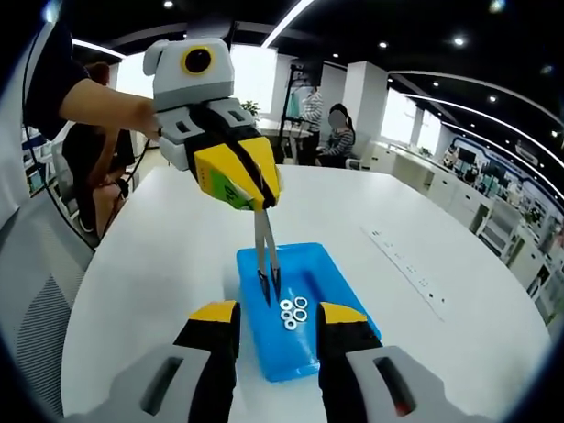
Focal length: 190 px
Can you tell how far the container near (306, 355) is from the camera (cm)? Answer: 17.0cm.
Pixel (315, 97) is how far from the camera (cm)? Answer: 174.7cm.
What's the distance to pixel (290, 234) from the camera position (cm)? Answer: 37.2cm.
Can you measure the container near (306, 355) to pixel (315, 97) (cm)? Answer: 209.7cm.
does the camera sit more than 13cm from pixel (263, 193)
(Y/N) Answer: N.
Tell me the distance from the viewpoint to pixel (147, 204). In cm, please. Answer: 39.1cm.
Please tell me whether pixel (130, 327) or pixel (363, 72) is farther from the camera. Answer: Pixel (363, 72).
depth from camera for pixel (214, 171)
In cm, please. Answer: 9.7cm.
